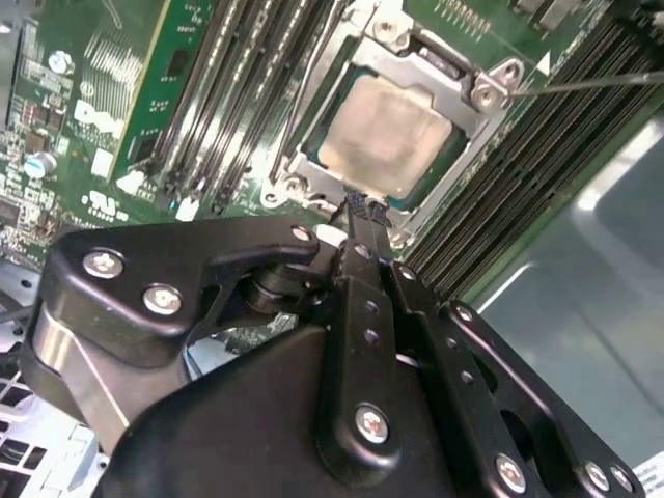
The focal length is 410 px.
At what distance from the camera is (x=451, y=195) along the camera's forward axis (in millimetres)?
183

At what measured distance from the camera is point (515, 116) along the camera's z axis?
165 mm

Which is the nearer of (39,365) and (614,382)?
(39,365)

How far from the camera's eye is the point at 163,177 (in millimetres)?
168

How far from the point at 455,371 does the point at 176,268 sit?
0.195 ft

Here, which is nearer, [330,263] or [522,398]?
[522,398]

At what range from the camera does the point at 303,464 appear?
5.8cm

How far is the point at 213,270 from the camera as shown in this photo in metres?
0.09

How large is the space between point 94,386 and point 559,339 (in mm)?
164

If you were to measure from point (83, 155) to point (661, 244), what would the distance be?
8.93 inches

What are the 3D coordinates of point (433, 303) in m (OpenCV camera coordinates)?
(0.029, 0.016, 0.117)

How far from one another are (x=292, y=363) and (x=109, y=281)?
0.111 feet

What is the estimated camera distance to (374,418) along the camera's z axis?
0.06 metres

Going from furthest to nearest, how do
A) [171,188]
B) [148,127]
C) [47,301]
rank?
1. [171,188]
2. [148,127]
3. [47,301]

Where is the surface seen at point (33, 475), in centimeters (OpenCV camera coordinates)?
(-14.1, 10.9, 19.4)

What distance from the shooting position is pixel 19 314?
0.643ft

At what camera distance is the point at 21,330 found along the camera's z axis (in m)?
0.24

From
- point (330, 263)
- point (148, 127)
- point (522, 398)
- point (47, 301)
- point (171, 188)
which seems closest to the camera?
point (47, 301)

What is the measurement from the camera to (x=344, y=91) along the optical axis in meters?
0.15

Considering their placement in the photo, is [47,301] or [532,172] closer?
[47,301]

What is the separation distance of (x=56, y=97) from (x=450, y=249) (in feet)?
0.59

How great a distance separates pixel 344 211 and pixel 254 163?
46 millimetres

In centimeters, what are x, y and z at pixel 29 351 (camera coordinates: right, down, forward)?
(-5.5, 1.9, 7.5)
